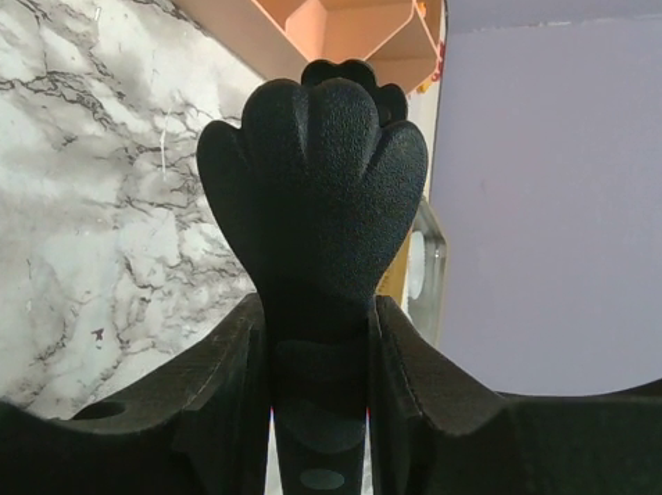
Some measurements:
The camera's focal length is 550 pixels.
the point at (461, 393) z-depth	7.9 centimeters
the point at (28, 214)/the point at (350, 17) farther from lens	The point at (350, 17)
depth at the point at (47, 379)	22.0 centimeters
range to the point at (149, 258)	26.9 centimeters
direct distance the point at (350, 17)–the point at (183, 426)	35.4 centimeters
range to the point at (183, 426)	6.2 centimeters
